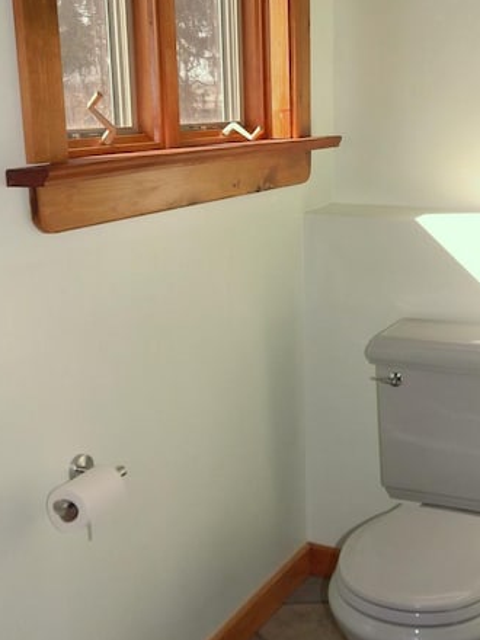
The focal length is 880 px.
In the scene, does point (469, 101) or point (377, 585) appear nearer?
point (377, 585)

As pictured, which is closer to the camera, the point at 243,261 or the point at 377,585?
the point at 377,585

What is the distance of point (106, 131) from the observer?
5.79 ft

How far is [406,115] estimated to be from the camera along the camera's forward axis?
2394 mm

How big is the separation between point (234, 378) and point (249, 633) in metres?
0.72

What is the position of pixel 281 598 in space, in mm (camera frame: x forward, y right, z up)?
(2541, 121, -800)

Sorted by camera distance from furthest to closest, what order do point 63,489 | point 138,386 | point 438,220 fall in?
point 438,220 → point 138,386 → point 63,489

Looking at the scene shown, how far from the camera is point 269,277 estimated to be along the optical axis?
2.32 metres

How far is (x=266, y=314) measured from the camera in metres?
2.33

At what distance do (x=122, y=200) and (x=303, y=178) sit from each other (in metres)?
0.78

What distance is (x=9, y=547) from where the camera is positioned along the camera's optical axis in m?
1.57

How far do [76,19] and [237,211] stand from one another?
1.94 ft

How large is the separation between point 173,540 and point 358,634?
1.58 feet

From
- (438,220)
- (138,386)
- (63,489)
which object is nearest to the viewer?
(63,489)

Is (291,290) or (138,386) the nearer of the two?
(138,386)

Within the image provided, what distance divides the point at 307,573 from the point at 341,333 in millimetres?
764

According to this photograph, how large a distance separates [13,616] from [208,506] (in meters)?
0.65

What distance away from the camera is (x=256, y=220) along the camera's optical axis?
2224mm

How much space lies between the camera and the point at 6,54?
4.76 ft

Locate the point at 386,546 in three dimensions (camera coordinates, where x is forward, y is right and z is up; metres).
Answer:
(1.94, 0.33, -0.50)

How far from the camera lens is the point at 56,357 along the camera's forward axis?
5.36 feet

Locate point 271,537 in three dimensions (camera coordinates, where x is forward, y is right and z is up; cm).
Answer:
(247, 9, -61)

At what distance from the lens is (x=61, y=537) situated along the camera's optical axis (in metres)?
1.70
